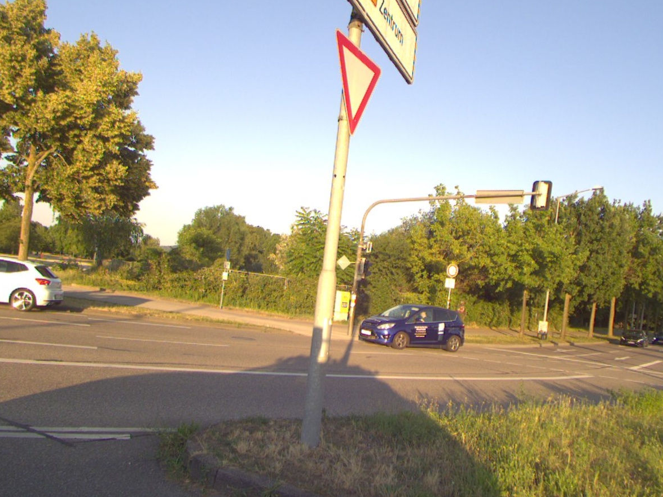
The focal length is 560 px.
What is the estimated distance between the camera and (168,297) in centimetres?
2845

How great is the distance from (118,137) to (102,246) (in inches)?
1233

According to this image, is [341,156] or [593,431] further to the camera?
[593,431]

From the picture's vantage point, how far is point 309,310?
30.0 meters

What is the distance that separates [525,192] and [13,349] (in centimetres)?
1580

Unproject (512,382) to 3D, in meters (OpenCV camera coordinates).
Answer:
(4.30, 3.06, 12.93)

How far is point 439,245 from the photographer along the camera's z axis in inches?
1297

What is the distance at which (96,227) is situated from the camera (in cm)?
4796

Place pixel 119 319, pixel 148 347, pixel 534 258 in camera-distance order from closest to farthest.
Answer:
pixel 148 347 < pixel 119 319 < pixel 534 258

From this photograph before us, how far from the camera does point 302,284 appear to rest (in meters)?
30.9

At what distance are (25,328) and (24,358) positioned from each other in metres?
4.21

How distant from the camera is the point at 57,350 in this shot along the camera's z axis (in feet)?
31.8

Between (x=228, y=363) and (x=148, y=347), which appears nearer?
(x=228, y=363)

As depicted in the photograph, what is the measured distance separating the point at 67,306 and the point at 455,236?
901 inches

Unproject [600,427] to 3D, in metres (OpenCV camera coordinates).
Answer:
(3.36, 2.16, 6.75)

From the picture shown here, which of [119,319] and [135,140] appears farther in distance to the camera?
[135,140]

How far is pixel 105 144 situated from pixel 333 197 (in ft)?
56.4

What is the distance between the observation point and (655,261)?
171ft

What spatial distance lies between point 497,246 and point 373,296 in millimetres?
7849

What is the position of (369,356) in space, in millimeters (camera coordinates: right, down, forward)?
(1080, 2915, 15308)

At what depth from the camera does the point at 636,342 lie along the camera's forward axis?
4644cm

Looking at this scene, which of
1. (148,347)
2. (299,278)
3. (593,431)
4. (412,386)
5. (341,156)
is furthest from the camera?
(299,278)

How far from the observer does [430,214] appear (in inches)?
1518
